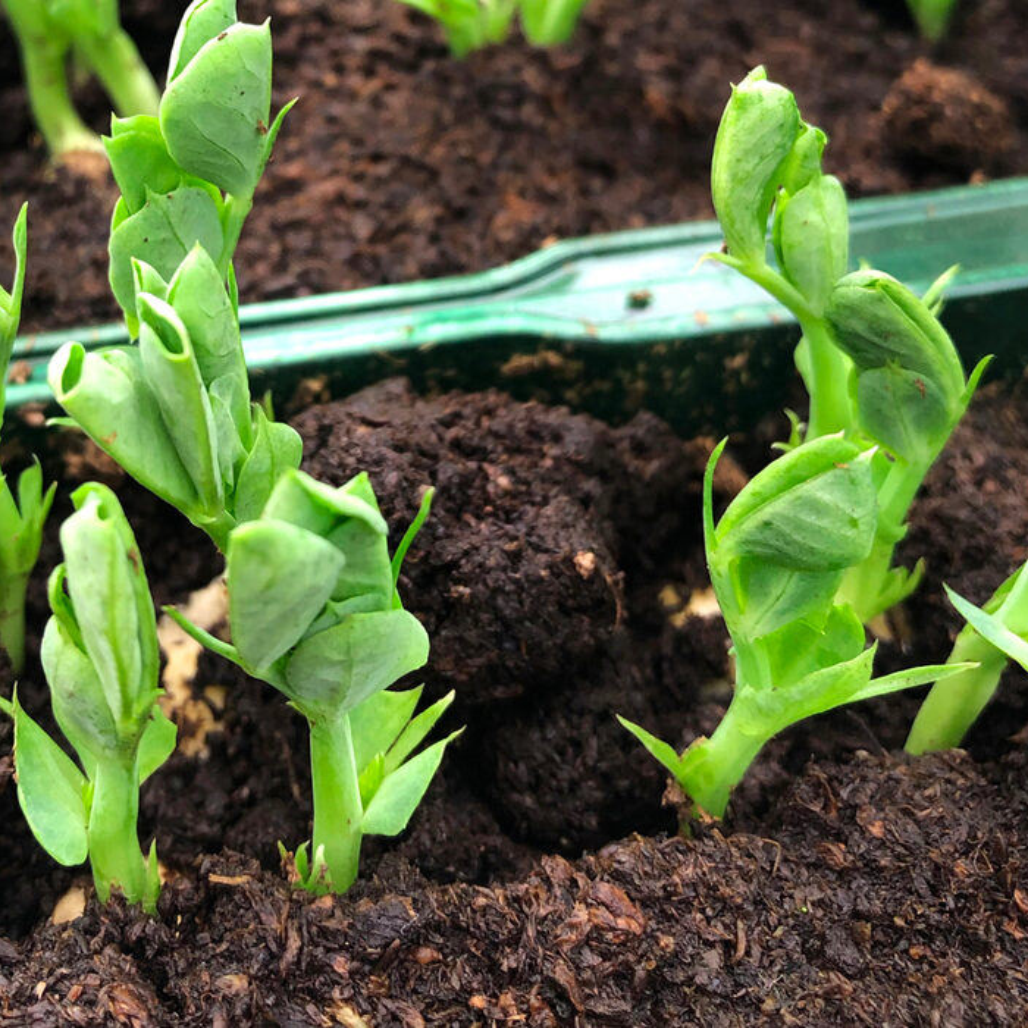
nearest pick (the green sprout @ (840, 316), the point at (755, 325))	The green sprout @ (840, 316)
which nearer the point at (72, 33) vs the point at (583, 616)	The point at (583, 616)
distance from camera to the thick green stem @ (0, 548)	0.234 meters
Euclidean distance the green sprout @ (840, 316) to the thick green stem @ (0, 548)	0.100 meters
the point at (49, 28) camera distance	0.292 meters
